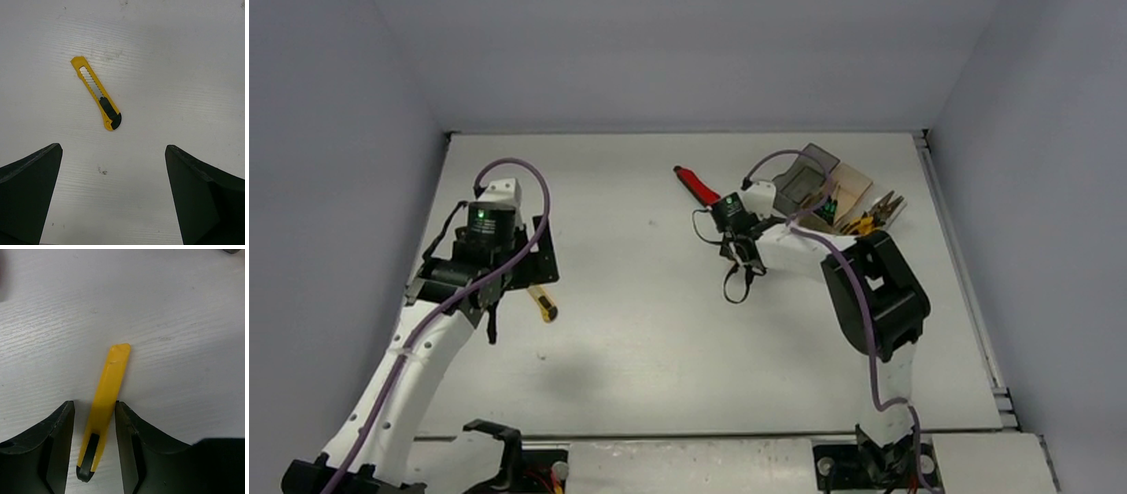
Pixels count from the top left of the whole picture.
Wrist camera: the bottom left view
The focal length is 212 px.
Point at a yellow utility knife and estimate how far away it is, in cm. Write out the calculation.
Location: (103, 394)
Edge pixels: (83, 480), (120, 344)
Size in pixels = √((120 − 83)² + (480 − 344)²) = 141 px
Real size ≈ 9.7 cm
Depth = focal length × real size ÷ size in pixels = 212 × 9.7 ÷ 141 = 14.6 cm
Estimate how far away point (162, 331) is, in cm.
14.4
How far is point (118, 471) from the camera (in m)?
0.155
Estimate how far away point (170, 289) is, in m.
0.141
